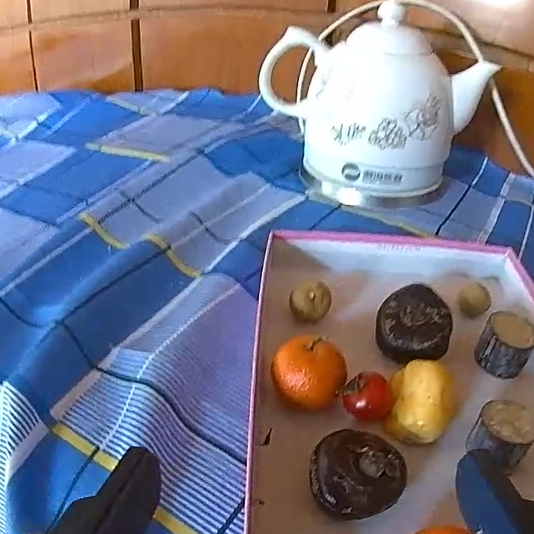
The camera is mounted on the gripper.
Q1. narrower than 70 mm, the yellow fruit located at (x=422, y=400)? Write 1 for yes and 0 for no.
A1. 1

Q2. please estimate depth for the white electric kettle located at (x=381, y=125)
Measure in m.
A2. 0.376 m

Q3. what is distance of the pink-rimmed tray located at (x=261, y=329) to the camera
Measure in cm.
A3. 25.6 cm

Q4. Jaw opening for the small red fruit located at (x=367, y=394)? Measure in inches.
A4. 1.1 in

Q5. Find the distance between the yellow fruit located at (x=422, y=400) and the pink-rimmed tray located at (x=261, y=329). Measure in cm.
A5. 9.5 cm

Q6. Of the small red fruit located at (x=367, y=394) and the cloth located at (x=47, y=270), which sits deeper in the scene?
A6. the cloth

